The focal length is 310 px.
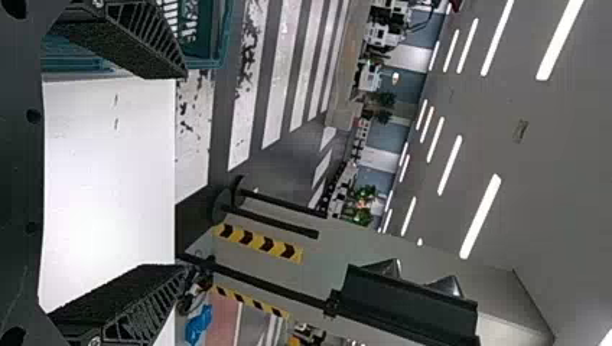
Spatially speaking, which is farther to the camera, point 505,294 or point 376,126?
point 376,126

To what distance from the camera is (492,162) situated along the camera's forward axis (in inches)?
162.18

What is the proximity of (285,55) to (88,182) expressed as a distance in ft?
10.050

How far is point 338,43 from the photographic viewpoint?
583.2cm

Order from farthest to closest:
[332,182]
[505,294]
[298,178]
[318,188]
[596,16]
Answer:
[332,182]
[318,188]
[298,178]
[596,16]
[505,294]

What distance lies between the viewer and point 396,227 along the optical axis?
398.14 inches

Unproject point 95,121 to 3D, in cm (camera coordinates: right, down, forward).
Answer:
(-29.6, -7.0, 43.8)

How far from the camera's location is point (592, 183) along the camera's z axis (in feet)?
7.413

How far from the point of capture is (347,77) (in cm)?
683.8

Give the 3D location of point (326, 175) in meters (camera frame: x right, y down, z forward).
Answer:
(0.603, 0.105, 9.124)

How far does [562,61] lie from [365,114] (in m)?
11.199

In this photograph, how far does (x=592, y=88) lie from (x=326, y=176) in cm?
692.0

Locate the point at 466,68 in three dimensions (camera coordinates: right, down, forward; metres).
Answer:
(3.568, -2.295, 6.904)

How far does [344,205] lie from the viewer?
10883 millimetres

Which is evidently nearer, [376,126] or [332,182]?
[332,182]

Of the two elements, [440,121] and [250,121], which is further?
[440,121]

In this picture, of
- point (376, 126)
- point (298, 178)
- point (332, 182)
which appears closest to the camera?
point (298, 178)

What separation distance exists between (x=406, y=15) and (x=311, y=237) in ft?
27.911

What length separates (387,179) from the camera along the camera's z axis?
14913 millimetres

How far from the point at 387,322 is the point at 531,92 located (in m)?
3.323

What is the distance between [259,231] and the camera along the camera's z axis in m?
2.778

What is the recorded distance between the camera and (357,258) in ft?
8.801

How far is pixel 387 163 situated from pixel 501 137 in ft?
35.443
